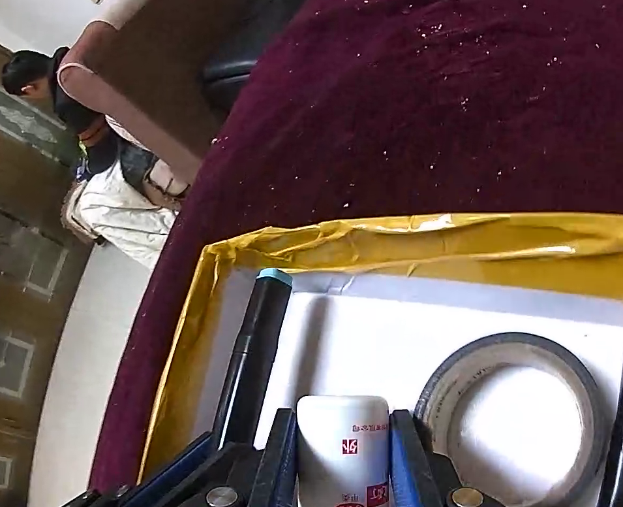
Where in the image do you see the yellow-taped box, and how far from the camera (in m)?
[482, 242], 0.105 m

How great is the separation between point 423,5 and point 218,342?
0.826 ft

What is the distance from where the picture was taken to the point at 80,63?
0.864 metres

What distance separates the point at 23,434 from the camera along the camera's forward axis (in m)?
2.169

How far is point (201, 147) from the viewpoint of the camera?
1236 millimetres

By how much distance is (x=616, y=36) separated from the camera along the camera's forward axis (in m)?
0.137

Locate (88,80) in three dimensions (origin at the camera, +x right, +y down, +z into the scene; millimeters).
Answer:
(-620, -504, 922)

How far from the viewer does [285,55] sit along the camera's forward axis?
29.8 centimetres

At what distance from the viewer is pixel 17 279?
231.3 centimetres

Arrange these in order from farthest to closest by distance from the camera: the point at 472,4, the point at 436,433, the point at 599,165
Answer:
the point at 472,4 > the point at 599,165 > the point at 436,433

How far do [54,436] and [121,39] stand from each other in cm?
234.7

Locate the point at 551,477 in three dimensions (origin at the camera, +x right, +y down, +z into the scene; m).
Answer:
(0.065, 0.059, 0.081)

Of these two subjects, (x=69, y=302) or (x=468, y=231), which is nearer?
(x=468, y=231)

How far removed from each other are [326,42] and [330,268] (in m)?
0.209

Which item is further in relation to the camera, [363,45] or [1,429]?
[1,429]

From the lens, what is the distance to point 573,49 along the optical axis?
14.9 cm

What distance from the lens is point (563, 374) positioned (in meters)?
0.086

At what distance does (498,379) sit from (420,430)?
29 mm
